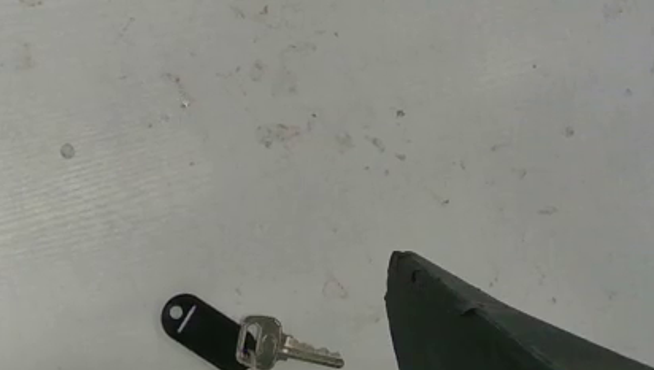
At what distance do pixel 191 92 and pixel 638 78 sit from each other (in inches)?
9.71

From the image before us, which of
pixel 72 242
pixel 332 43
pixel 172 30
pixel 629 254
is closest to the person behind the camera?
pixel 72 242

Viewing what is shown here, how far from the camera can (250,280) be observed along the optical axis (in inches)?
12.81

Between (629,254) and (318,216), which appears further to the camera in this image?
(629,254)

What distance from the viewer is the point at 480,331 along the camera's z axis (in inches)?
4.07

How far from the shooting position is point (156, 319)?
0.309m

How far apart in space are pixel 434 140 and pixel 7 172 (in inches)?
8.32

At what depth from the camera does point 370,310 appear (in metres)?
0.342

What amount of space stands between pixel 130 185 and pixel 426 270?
212 mm

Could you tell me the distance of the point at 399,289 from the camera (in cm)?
14.5

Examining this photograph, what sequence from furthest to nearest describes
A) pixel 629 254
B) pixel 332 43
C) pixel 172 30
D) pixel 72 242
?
pixel 629 254, pixel 332 43, pixel 172 30, pixel 72 242

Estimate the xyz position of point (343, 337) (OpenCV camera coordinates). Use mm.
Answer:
(7, 73, 336)

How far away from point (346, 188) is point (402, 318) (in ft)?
0.673

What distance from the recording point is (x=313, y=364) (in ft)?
1.081

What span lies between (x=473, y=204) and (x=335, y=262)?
0.080 m

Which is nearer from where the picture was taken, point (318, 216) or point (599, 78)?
point (318, 216)

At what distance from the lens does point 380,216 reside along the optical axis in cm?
35.0

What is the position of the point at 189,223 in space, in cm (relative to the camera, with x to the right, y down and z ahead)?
(-6.5, 1.8, 32.0)

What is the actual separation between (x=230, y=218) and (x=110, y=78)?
0.290 feet

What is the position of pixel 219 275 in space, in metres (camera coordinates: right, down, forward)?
(-0.051, 0.043, 0.321)

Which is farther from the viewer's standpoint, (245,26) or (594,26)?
(594,26)

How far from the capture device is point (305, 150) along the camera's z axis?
343 millimetres

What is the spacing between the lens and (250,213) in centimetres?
33.0
